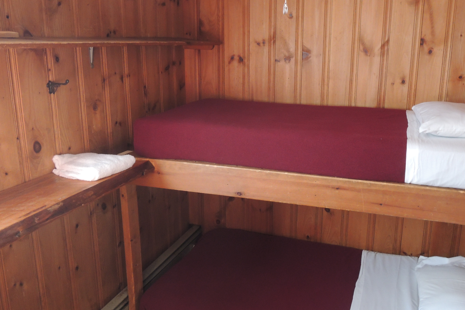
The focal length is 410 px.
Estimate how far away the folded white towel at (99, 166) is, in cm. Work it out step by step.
Edges: (53, 161), (135, 161)
Real span ≈ 36.8 cm
Span in the image = 135 - 53 = 82 px
Depth = focal length × real span / span in the image = 410 × 36.8 / 82 = 184.0 cm
